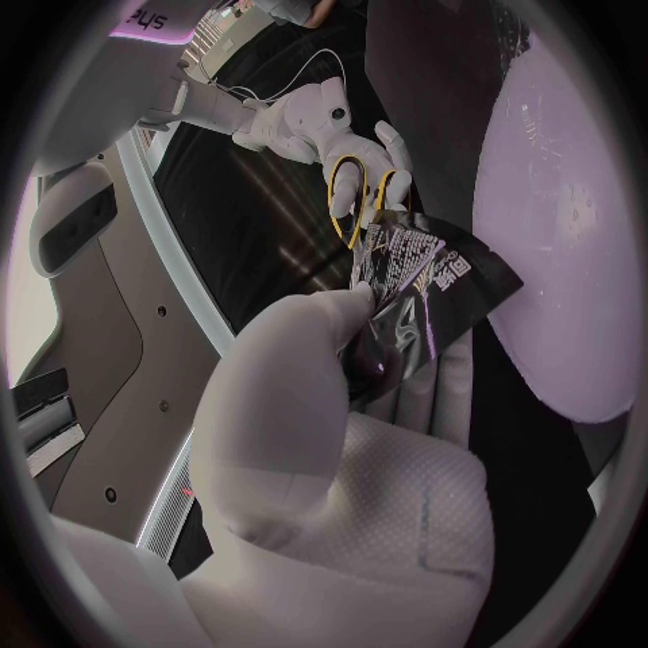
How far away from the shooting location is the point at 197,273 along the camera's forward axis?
130.5 centimetres

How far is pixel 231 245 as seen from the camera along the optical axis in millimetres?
1268

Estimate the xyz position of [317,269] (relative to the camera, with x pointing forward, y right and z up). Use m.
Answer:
(1.323, -0.063, 0.325)

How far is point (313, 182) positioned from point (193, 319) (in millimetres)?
1231

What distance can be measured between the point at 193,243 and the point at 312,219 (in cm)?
102.7

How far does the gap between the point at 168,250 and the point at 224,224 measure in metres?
0.52

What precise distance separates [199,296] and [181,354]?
41.6cm

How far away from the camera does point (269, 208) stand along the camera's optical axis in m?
1.17

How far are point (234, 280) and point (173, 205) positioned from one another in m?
0.81

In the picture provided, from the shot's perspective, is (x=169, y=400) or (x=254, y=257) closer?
(x=169, y=400)

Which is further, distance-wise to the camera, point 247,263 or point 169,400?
point 247,263

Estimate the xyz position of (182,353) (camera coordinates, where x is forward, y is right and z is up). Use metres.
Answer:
(1.105, -1.062, -0.171)

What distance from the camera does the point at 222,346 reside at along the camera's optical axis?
1404 mm

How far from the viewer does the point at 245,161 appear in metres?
1.04

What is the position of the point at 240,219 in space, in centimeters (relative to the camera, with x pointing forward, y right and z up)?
(119.7, -63.7, 62.7)

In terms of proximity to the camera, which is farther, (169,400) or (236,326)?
(236,326)

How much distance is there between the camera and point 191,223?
1.19 meters

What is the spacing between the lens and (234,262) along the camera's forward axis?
51.88 inches

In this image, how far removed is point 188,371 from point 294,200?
125.8 cm

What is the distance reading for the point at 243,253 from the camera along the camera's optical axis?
1.29 metres

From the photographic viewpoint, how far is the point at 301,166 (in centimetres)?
106.2
